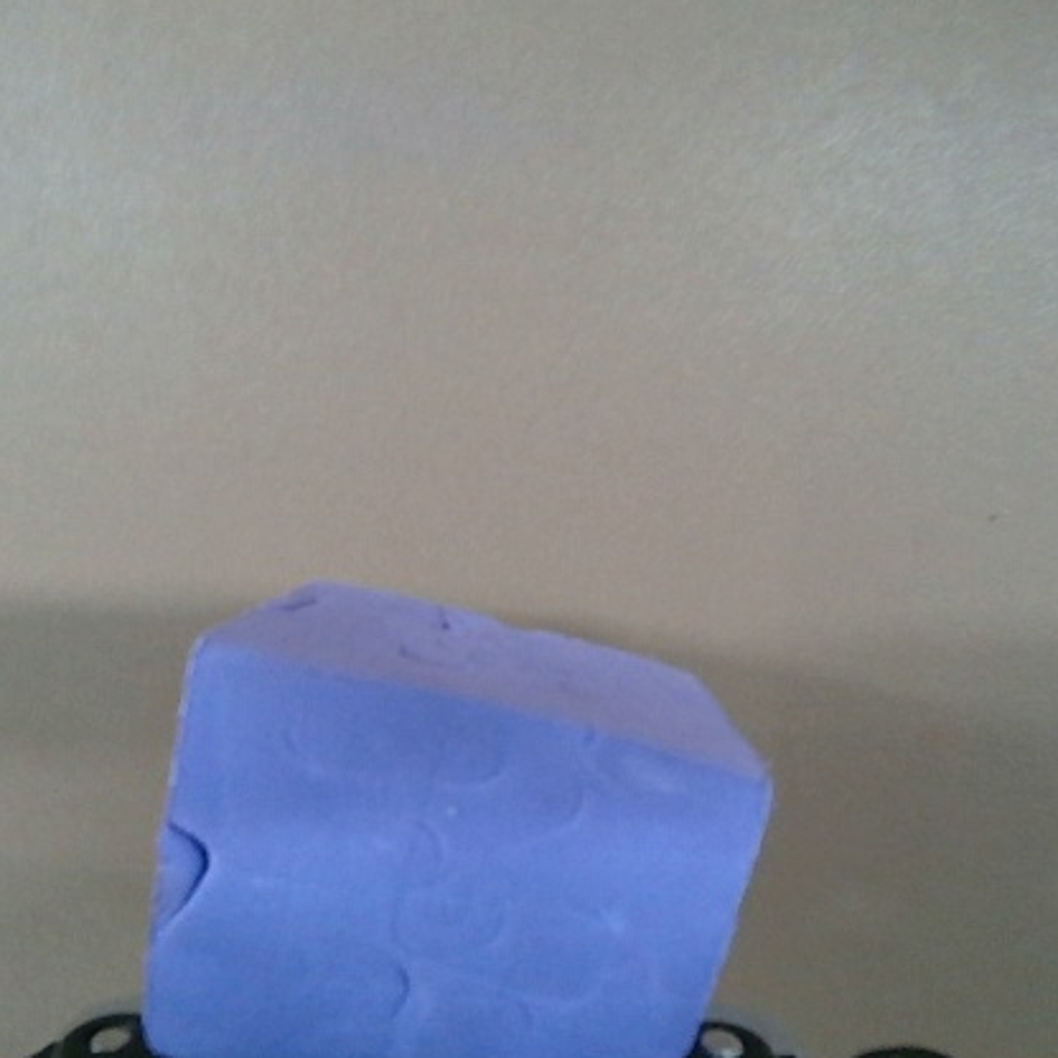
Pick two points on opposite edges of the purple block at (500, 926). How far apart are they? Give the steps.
Actual size: about 5.6 cm
Edges: (162, 853), (716, 974)
Size in the image = sqrt((716 - 162)^2 + (974 - 853)^2) = 567 px
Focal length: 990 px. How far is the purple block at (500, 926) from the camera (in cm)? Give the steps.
Depth = focal length * actual size / size in the image = 990 * 5.6 / 567 = 9.8 cm
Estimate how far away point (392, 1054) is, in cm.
10.0
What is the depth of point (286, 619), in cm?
11.4
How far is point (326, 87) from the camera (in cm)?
18.0
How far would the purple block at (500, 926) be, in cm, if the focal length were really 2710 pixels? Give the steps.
Depth = focal length * actual size / size in the image = 2710 * 5.6 / 567 = 26.8 cm
